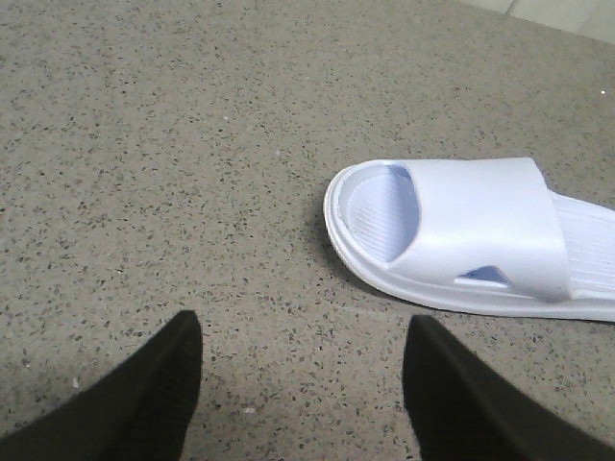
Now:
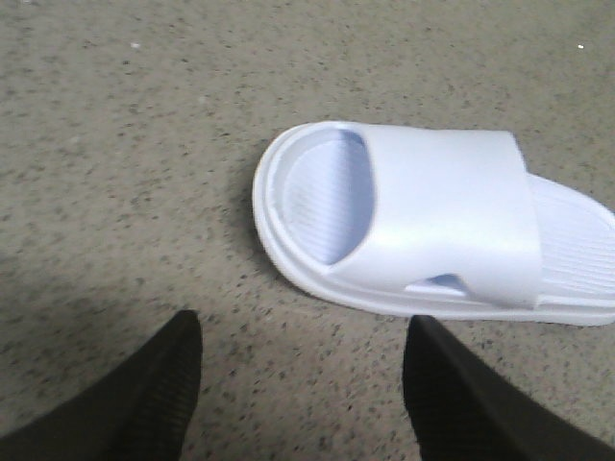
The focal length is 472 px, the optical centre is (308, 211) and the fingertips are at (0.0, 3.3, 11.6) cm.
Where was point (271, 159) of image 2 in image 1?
[335, 186]
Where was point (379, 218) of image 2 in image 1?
[424, 224]
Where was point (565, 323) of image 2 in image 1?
[610, 320]
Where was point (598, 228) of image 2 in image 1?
out of view
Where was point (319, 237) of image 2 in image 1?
[378, 244]
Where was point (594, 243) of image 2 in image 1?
out of view
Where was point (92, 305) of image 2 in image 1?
[214, 296]
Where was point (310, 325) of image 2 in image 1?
[378, 316]
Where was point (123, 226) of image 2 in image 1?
[230, 242]
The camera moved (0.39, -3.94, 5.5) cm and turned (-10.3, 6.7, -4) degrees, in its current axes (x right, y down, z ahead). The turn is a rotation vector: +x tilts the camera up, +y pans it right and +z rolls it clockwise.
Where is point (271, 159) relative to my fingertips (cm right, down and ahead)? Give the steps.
Match in image 1: (335, 186)
Lens distortion: small
Corrected for the turn = (335, 186) rotated by (10.3, -6.7, 4) degrees = (284, 99)
Disparity in y = 99 - 159 = -60 px
Pixels from centre = 99 - 211 = -112 px
Depth = (focal length × move down - pixels from centre × move ahead) / disparity = (472 × (-3.94) - (-112) × 5.5) / (-60) = (-1859.68 - (-616)) / (-60) = -1243.68 / (-60) = 20.7 cm
Right of the camera = (x - centre x) × depth / focal length = (271 - 308) × 20.7 / 472 = -1.6 cm
Down from the camera = (y - centre y) × depth / focal length = (159 - 211) × 20.7 / 472 = -2.3 cm
Offset = (right, down, depth) - fingertips = (-1.6, -2.3, 20.7) - (0.0, 3.3, 11.6) = (-1.6, -5.6, 9.1) cm
Would closing now pinch that exact spot? no
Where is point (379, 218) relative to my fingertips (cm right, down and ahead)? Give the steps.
Match in image 1: (424, 224)
Lens distortion: small
Corrected for the turn = (424, 224) rotated by (10.3, -6.7, 4) degrees = (369, 145)
Disparity in y = 145 - 218 = -73 px
Pixels from centre = 145 - 211 = -66 px
Depth = (focal length × move down - pixels from centre × move ahead) / disparity = (472 × (-3.94) - (-66) × 5.5) / (-73) = (-1859.68 - (-363)) / (-73) = -1496.68 / (-73) = 20.5 cm
Right of the camera = (x - centre x) × depth / focal length = (379 - 308) × 20.5 / 472 = 3.1 cm
Down from the camera = (y - centre y) × depth / focal length = (218 - 211) × 20.5 / 472 = 0.3 cm
Offset = (right, down, depth) - fingertips = (3.1, 0.3, 20.5) - (0.0, 3.3, 11.6) = (3.1, -3.0, 8.9) cm
Would closing now pinch that exact spot? no
